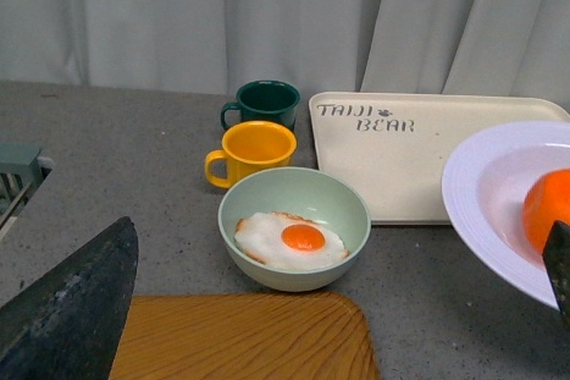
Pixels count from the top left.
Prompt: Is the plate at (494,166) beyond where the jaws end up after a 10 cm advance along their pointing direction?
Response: yes

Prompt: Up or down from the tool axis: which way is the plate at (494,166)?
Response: down

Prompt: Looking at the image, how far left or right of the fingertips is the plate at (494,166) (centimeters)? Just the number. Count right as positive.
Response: 17.1

